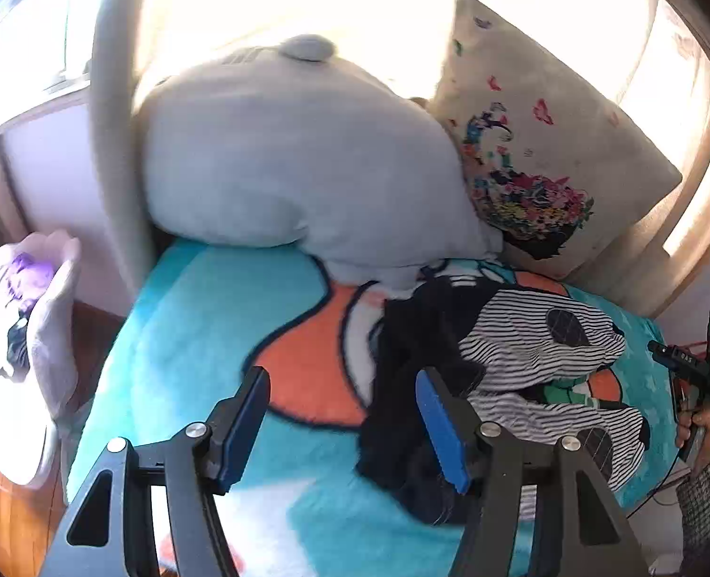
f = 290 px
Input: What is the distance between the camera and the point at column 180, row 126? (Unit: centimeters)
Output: I'd say 20.0 cm.
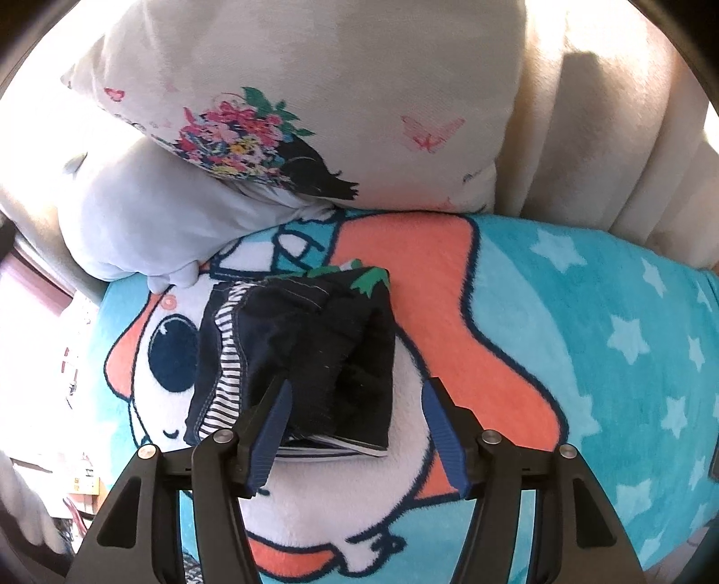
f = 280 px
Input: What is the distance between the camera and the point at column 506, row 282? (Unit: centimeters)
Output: I'd say 21.6 cm.
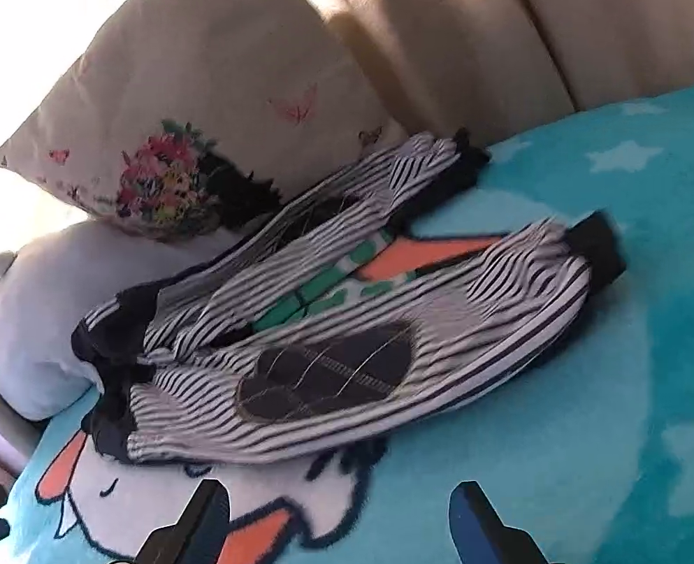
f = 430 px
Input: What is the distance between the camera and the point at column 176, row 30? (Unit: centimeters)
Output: I'd say 28.2 cm.
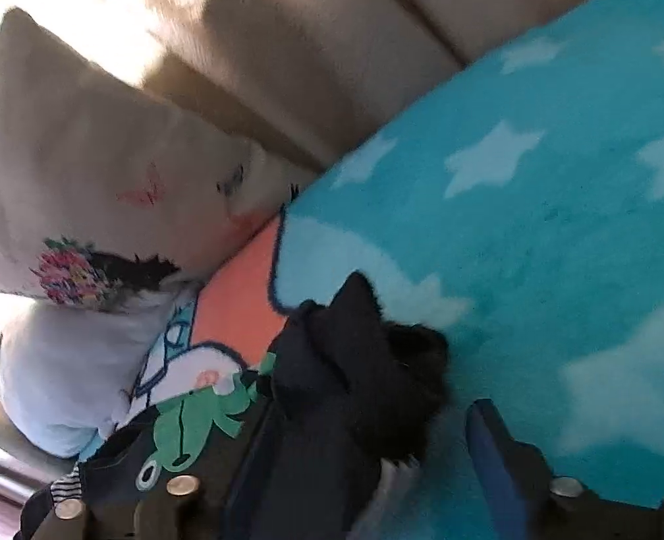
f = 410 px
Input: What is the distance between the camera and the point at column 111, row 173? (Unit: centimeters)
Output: I'd say 28.3 cm.
